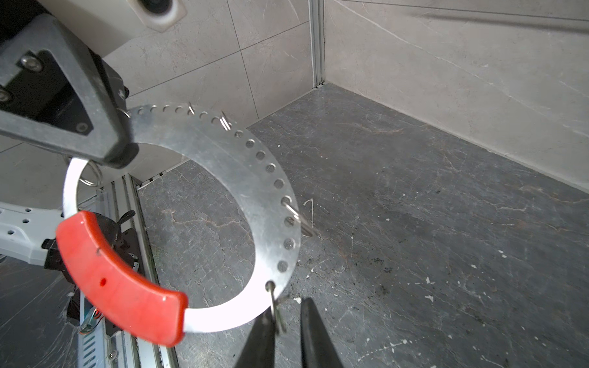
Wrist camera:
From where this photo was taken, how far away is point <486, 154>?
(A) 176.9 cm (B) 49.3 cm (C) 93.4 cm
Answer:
B
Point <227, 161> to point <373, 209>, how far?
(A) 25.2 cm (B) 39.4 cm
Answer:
B
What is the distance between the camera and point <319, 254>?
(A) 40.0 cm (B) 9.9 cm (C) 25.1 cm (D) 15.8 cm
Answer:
A
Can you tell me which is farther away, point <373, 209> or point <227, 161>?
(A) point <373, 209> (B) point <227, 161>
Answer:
A
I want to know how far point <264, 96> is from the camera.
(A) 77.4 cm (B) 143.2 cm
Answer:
A
